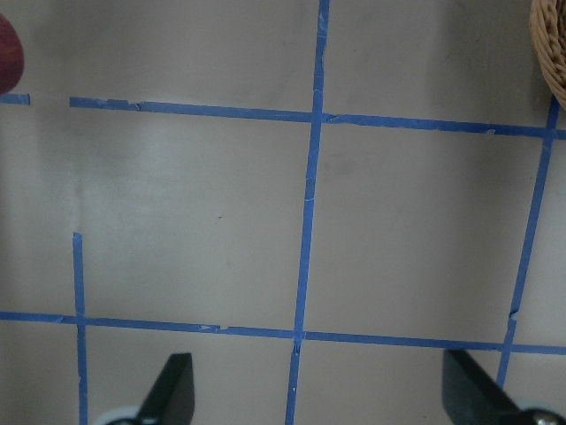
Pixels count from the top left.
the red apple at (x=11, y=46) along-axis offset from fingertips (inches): 6.8
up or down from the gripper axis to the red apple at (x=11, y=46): up
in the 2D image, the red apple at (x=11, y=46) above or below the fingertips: above
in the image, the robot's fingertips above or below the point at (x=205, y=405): above
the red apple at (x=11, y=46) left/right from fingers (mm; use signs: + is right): -222
